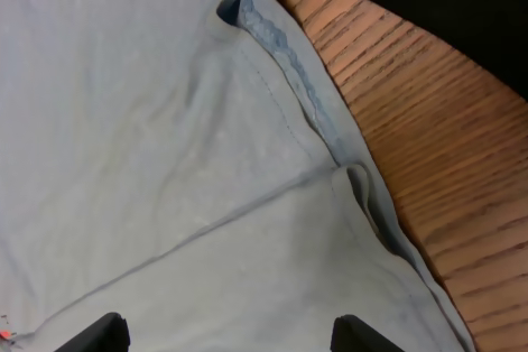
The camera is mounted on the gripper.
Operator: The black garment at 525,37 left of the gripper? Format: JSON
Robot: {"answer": false}
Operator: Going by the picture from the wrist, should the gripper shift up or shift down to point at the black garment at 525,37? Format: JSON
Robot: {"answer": "up"}
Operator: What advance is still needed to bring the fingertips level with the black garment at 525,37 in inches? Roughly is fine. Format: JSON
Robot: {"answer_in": 2}
